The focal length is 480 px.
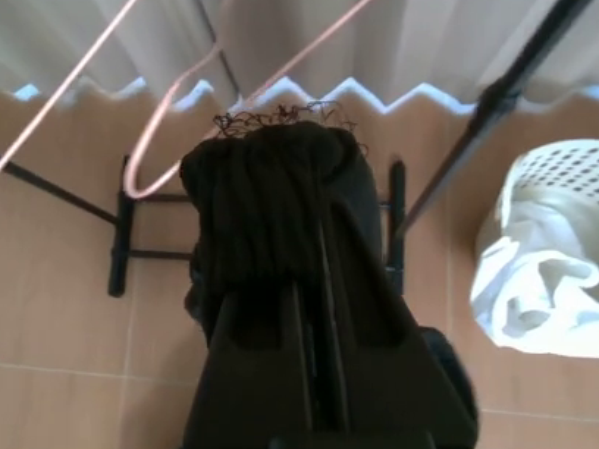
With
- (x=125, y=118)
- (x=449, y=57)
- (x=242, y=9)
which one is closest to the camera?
(x=242, y=9)

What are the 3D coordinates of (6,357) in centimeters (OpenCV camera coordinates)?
(-80.8, 36.8, 127.1)

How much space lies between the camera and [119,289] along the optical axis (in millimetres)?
1287

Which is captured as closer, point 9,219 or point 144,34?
point 144,34

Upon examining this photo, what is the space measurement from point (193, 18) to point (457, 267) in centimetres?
86.9

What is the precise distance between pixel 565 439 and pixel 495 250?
0.57 metres

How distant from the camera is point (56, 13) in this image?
38.35 inches

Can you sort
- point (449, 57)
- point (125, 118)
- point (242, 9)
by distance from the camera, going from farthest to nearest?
point (125, 118) → point (449, 57) → point (242, 9)

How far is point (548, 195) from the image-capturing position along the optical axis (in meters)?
1.23

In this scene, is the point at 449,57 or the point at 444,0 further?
the point at 449,57

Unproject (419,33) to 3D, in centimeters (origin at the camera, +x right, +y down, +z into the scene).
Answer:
(26.4, -42.4, 107.7)

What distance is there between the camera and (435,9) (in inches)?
39.84

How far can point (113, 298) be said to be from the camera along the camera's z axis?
4.247 feet

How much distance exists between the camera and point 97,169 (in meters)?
1.40

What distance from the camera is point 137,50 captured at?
1.07 metres

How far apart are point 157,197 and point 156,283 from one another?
0.812 ft

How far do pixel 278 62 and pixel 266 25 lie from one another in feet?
0.55

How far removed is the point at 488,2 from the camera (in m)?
0.97

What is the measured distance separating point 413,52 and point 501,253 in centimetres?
52.5

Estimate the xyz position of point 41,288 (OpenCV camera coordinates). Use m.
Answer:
(-0.729, 0.181, 1.313)

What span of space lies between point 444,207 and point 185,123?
0.77m

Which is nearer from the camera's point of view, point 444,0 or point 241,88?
point 444,0

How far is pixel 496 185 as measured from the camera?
4.289 ft
